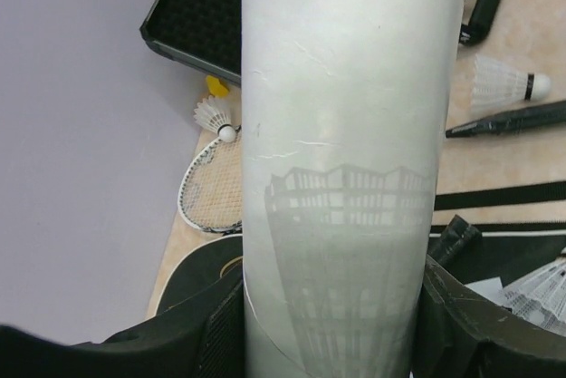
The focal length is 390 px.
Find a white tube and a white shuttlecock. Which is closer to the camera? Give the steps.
White tube: at (350, 55), depth ≈ 7.8 cm
White shuttlecock: at (542, 297), depth ≈ 29.3 cm
Compare the depths: 7.8 < 29.3
Answer: white tube
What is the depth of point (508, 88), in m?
0.399
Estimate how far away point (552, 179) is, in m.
0.374
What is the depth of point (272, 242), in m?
0.090
